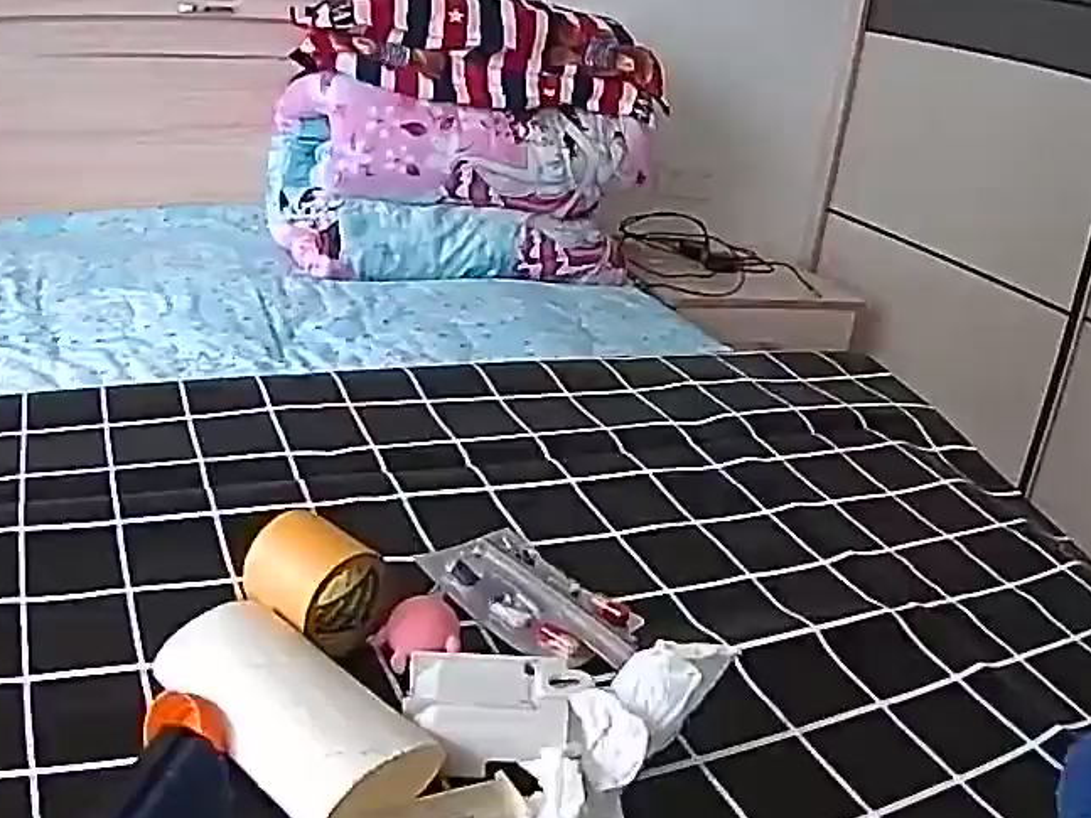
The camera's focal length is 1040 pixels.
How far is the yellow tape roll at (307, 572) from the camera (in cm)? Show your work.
Real size ~ 5.8 cm
Endpoints: (254, 536), (375, 619)
Size in pixels = sqrt((375 - 254)**2 + (619 - 536)**2) = 147 px
Distance from the camera = focal length * real size / size in pixels = 1040 * 5.8 / 147 = 41.0 cm
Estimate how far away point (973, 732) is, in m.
0.42
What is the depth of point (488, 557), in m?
0.46
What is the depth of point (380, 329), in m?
1.48
